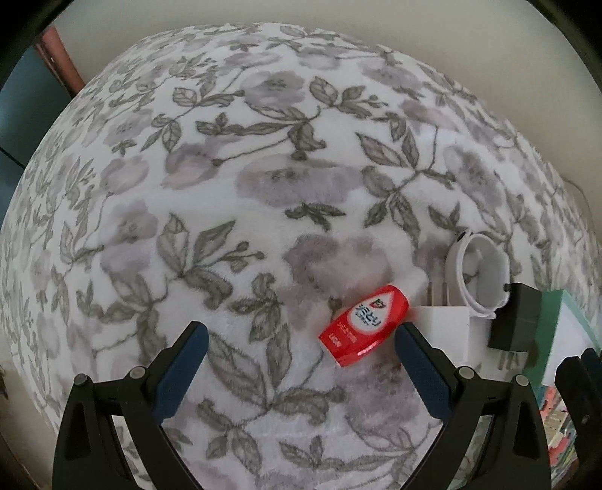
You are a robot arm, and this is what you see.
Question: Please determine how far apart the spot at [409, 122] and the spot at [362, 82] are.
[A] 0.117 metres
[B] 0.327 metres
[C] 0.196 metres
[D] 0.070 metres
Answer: D

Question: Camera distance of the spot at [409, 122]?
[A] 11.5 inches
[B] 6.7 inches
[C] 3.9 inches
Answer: B

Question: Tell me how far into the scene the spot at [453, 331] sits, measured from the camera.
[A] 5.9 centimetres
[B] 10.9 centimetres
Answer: B

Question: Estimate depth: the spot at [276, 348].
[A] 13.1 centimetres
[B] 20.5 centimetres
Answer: A

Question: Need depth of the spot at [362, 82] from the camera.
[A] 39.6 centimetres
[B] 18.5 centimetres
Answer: B

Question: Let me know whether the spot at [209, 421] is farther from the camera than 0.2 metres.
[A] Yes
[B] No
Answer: B

